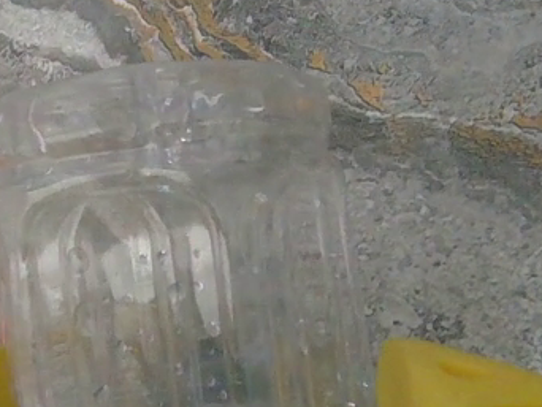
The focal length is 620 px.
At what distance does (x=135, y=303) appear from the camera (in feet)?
0.412

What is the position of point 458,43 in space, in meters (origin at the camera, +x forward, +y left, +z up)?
(0.125, -0.037, 0.032)

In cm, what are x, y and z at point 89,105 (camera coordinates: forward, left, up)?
(13.2, 4.0, 2.2)

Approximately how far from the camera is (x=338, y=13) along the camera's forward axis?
130mm

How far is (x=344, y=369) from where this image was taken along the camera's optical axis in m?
0.130

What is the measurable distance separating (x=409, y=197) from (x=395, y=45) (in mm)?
31

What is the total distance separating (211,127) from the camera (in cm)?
12.7

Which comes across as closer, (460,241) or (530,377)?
(530,377)

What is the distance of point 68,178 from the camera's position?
131 millimetres

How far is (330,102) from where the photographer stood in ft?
0.431

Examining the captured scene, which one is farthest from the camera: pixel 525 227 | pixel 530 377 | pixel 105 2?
pixel 105 2

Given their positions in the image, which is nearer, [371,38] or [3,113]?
[371,38]

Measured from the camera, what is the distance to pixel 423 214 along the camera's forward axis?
0.127 metres

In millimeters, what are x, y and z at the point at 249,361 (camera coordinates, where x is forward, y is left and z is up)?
(127, 5, -31)

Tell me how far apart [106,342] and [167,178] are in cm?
3.6

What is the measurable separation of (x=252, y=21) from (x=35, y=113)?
0.178ft

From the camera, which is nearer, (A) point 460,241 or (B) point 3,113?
(A) point 460,241

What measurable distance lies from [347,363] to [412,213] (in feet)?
0.107

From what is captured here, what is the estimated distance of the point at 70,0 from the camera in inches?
5.78

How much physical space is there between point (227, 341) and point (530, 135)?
7.0 cm

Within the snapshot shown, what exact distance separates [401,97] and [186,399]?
7.4 cm

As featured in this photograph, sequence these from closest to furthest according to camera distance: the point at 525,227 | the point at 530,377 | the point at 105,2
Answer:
the point at 530,377 < the point at 525,227 < the point at 105,2

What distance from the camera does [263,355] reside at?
12.7 centimetres
